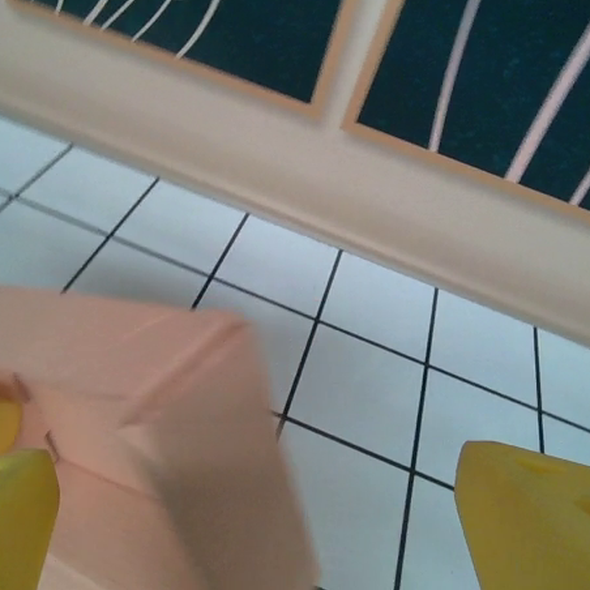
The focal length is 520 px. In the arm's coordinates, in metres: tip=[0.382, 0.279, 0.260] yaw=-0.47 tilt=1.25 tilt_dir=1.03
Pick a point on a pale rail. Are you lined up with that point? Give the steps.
Pale rail: pixel (349, 187)
Where the gripper would land if it went straight down: below the picture
Gap right in the picture ≈ 0.138 m
Gap up in the picture ≈ 0.377 m
Picture right, in the arm's axes = (cos(yaw), sin(yaw)) = (cos(-0.47), sin(-0.47)) = (0.892, -0.453)
Picture up, in the arm's axes = (-sin(yaw), cos(yaw)) = (0.453, 0.892)
Move = gap right * picture right + gap up * picture up = 0.138 * (0.892, -0.453) + 0.377 * (0.453, 0.892) = (0.294, 0.274) m
Goal = tip + move = (0.382, 0.279) + (0.294, 0.274) = (0.676, 0.553) m
Distance to move = sqrt(0.294^2 + 0.274^2) = 0.402 m
Lined up (within 0.02 m)? 0.402 >= 0.02, so no
